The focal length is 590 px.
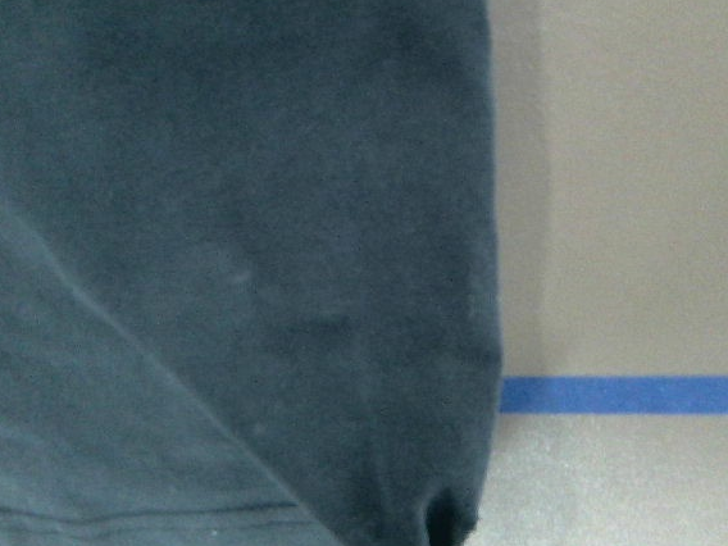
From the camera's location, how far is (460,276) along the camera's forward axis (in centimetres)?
12.3

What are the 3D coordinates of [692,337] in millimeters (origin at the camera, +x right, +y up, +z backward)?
(71, -14, -129)

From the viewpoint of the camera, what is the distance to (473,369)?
128 millimetres

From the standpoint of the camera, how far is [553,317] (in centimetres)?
13.1

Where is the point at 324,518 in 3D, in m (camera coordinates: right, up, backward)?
(-0.009, -0.059, -0.142)

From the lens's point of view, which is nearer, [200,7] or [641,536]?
[200,7]

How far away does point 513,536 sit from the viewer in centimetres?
15.4

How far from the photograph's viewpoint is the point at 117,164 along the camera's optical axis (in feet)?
0.408

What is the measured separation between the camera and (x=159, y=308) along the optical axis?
0.132m

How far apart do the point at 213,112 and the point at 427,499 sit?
9.5 centimetres

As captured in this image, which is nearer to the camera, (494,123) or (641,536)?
(494,123)

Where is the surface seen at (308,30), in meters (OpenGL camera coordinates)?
(-0.011, 0.046, -0.112)

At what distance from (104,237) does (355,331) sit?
5.8 centimetres

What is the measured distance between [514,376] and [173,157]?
0.294ft

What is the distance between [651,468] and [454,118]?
0.096 m

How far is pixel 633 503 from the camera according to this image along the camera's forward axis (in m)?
0.146

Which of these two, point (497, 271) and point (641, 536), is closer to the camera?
point (497, 271)

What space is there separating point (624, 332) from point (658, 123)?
0.045 m

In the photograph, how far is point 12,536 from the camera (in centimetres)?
17.6

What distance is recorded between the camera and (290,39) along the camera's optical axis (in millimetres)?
113

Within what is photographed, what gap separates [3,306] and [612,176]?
143 mm
